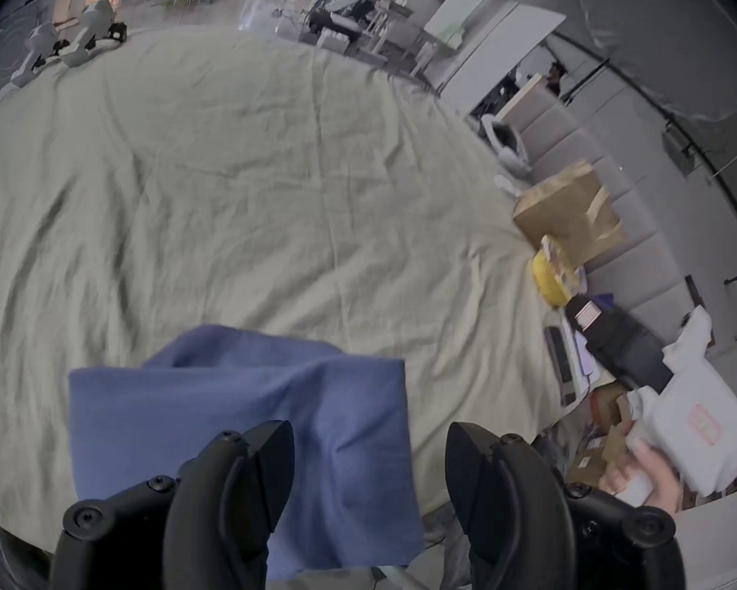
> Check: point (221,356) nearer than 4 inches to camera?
No.
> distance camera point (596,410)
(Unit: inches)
56.6 inches.
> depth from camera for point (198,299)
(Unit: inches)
7.2 inches.
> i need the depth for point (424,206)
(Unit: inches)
15.5 inches.
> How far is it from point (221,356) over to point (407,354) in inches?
6.6 inches.
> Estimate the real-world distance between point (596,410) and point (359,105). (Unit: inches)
94.2 inches.
